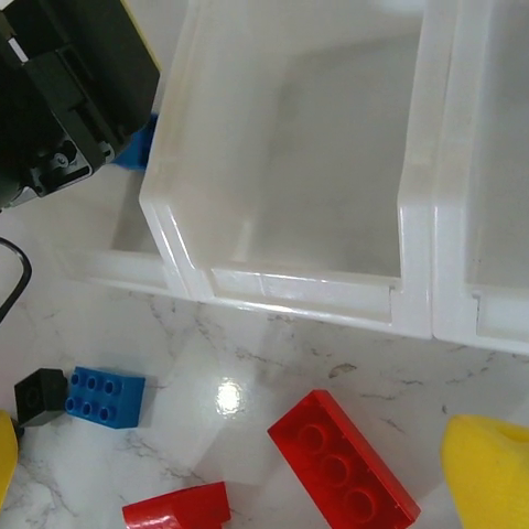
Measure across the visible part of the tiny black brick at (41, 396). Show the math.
Physical size ≈ 4.0 cm
Edge pixels: (40, 368), (42, 424)
Apparent size = √((42 - 40)² + (424 - 368)²) = 56 px
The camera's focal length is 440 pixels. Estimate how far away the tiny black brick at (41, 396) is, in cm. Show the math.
Depth = focal length × physical size / apparent size = 440 × 4.0 / 56 = 31.4 cm
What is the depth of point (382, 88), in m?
0.242
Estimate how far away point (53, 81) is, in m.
0.151
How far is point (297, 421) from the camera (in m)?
0.204
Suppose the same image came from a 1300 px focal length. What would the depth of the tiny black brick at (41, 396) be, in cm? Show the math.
Depth = focal length × physical size / apparent size = 1300 × 4.0 / 56 = 92.9 cm
